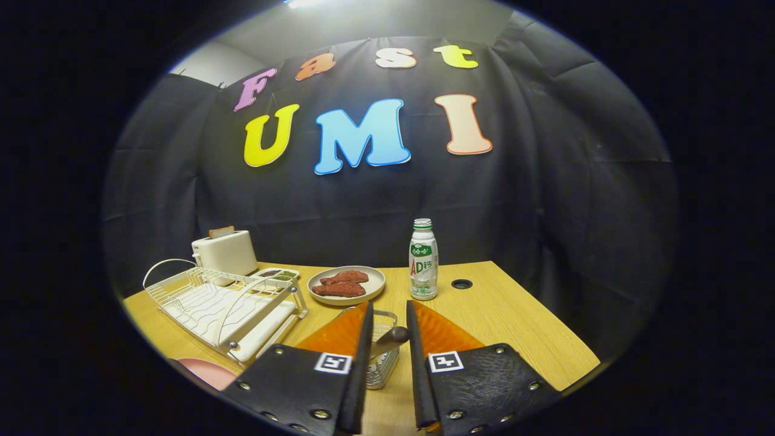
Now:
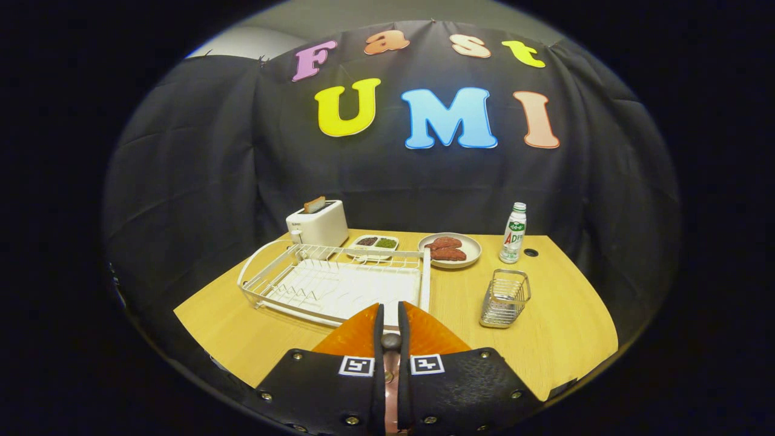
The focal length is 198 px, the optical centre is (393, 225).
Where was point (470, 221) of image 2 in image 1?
[387, 251]
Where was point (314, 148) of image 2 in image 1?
[240, 178]
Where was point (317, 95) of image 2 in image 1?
[247, 125]
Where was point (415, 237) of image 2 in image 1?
[317, 270]
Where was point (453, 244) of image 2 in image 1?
[356, 278]
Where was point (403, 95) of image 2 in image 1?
[318, 119]
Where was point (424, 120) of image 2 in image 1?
[333, 142]
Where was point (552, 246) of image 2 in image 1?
[497, 273]
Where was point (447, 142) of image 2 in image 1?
[355, 162]
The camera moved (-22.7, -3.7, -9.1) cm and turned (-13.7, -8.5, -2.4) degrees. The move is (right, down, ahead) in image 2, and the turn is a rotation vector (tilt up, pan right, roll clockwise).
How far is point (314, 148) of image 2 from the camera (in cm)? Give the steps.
Same point in image 1: (240, 178)
Lens distortion: too large to triangulate
Estimated depth ≈ 76.5 cm
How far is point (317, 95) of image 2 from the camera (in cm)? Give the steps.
Same point in image 1: (247, 125)
Lens distortion: too large to triangulate
Estimated depth ≈ 66.7 cm
